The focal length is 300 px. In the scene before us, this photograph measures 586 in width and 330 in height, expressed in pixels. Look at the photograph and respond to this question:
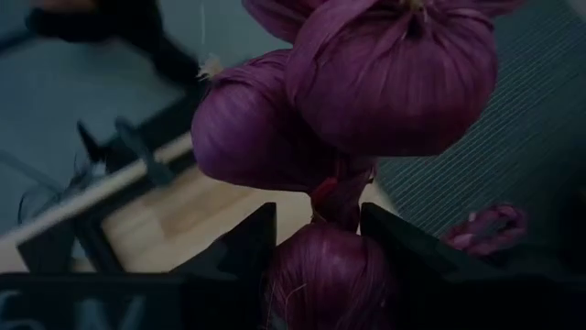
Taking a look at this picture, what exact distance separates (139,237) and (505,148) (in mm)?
518

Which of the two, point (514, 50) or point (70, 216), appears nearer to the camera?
point (70, 216)

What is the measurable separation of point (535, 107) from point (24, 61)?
72.8 cm

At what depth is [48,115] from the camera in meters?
0.379

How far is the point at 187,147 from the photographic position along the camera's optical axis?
379mm

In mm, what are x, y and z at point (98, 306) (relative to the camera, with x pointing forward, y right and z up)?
(34, -23, -16)

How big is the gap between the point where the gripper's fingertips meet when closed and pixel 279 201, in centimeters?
27.9

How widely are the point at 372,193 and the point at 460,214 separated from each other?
129 mm

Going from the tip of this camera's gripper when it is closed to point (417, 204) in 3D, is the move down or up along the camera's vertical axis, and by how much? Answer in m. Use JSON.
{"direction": "down", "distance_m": 0.032}

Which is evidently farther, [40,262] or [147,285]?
[40,262]

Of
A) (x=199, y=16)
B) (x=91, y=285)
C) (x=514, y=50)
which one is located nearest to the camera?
(x=91, y=285)

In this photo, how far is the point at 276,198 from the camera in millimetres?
387

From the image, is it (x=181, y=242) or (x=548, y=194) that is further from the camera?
(x=548, y=194)

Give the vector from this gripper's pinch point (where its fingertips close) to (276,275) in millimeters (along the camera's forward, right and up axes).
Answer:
(-28, -15, -11)

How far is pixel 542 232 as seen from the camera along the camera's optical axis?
0.418 m

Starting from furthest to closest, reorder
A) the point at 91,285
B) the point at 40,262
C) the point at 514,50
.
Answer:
the point at 514,50 > the point at 40,262 > the point at 91,285

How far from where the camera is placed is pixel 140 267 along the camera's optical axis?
1.171ft

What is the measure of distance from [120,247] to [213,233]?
112 millimetres

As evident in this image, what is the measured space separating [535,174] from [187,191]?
0.493 meters

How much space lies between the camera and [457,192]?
0.413m

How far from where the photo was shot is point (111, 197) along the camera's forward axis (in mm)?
358

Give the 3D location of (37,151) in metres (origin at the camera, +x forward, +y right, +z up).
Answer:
(0.369, -0.325, 0.020)

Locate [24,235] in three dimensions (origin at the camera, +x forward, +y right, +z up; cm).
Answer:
(33.8, -31.2, -7.8)

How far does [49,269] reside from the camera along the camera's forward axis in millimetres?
325

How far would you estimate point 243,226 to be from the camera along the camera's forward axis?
8.3 cm

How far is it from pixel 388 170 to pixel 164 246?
307 millimetres

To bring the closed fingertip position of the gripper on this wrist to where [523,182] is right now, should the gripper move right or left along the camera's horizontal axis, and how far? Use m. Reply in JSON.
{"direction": "right", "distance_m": 0.322}
